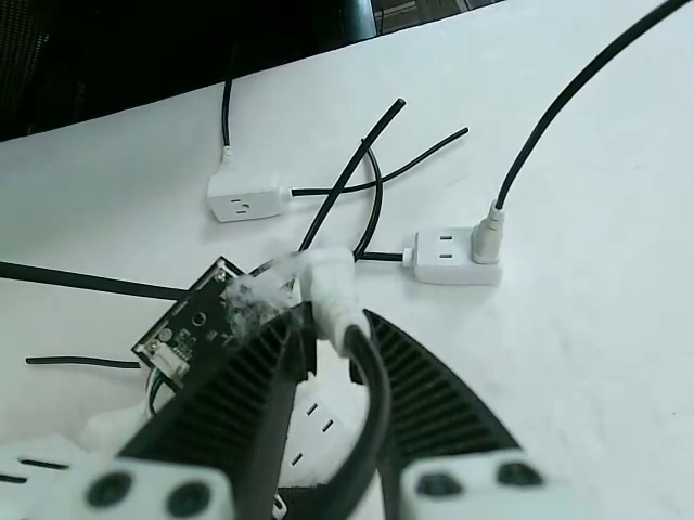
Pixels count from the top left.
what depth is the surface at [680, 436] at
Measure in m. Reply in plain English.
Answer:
Estimated at 0.226 m.
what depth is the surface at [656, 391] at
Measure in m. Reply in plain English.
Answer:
Estimated at 0.237 m.
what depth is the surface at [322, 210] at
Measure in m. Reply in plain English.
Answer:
Estimated at 0.320 m.
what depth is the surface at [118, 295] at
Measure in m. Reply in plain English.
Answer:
Estimated at 0.340 m.
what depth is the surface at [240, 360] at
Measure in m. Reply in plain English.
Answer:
Estimated at 0.107 m.
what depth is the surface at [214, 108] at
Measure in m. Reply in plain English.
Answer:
Estimated at 0.416 m.
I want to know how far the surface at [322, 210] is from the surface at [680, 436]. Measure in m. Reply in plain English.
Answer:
They're about 0.223 m apart.
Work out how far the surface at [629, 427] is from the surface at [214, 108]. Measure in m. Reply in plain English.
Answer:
Close to 0.366 m.
